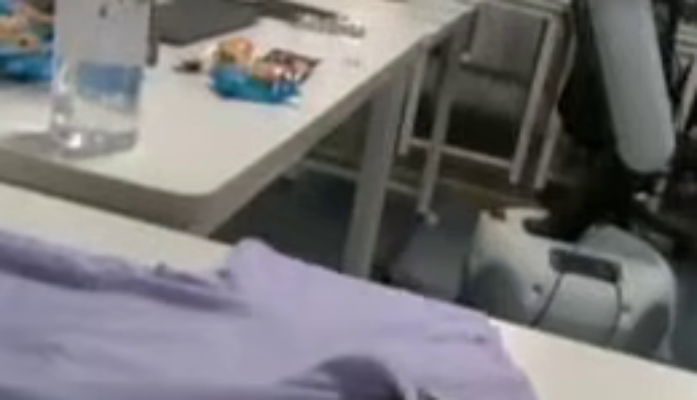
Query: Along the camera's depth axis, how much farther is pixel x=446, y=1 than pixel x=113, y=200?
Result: About 70.3 in.
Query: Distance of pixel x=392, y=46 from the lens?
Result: About 61.1 in.
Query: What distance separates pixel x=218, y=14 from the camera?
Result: About 56.3 in.
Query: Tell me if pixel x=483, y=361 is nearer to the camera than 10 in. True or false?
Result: False.
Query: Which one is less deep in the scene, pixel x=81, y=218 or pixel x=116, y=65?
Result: Pixel x=81, y=218.
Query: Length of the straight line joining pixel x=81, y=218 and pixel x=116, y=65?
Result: About 6.4 in.
